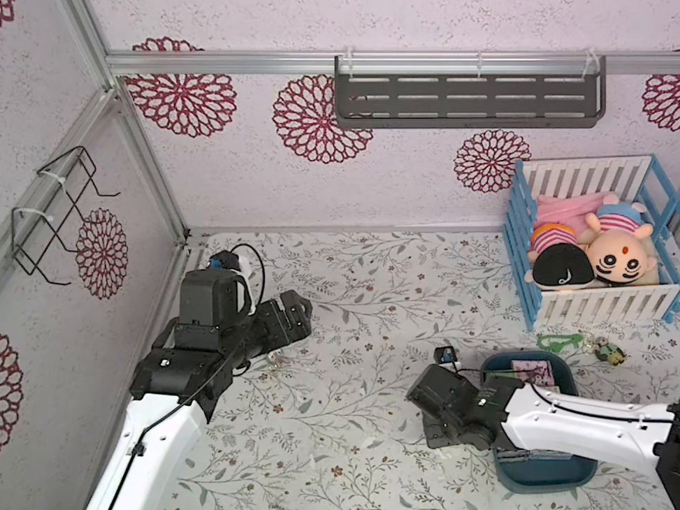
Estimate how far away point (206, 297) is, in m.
0.561
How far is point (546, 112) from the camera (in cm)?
96.0
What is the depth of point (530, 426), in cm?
57.4
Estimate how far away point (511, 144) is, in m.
1.124
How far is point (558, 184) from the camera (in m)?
1.122
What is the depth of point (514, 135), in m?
1.106
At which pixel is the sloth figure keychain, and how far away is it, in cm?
(611, 353), 100.9 cm
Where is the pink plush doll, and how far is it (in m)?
(563, 217), 1.139 m
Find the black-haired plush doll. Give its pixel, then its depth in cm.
(560, 263), 101.6 cm
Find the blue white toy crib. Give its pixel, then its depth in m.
(642, 179), 1.126 m
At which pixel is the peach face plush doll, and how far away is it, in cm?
(616, 236), 104.2 cm
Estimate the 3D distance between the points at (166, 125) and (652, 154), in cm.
101.8
